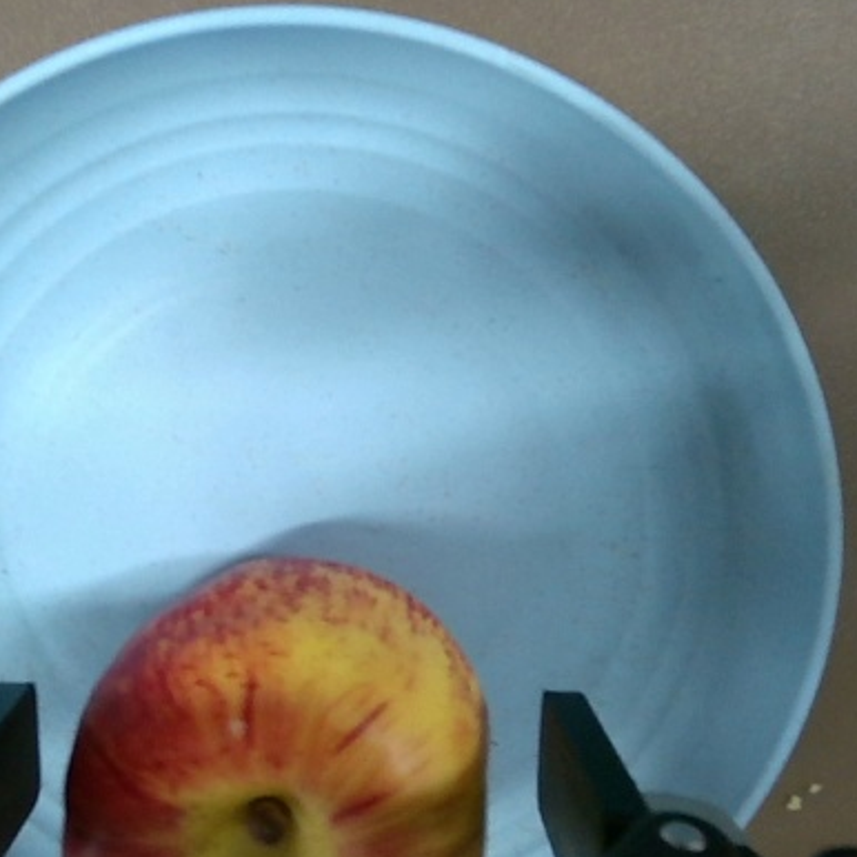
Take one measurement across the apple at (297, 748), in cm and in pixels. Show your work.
Physical size ≈ 6.4 cm
Edge pixels: (74, 748), (487, 748)
Size in pixels = 487 - 74 = 413 px
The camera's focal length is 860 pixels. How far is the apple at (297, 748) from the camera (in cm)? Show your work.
Distance from the camera = focal length × physical size / size in pixels = 860 × 6.4 / 413 = 13.3 cm
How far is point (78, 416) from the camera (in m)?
0.173
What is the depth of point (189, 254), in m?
0.166
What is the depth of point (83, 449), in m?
0.174
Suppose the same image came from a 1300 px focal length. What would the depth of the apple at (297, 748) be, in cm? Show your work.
Distance from the camera = focal length × physical size / size in pixels = 1300 × 6.4 / 413 = 20.1 cm
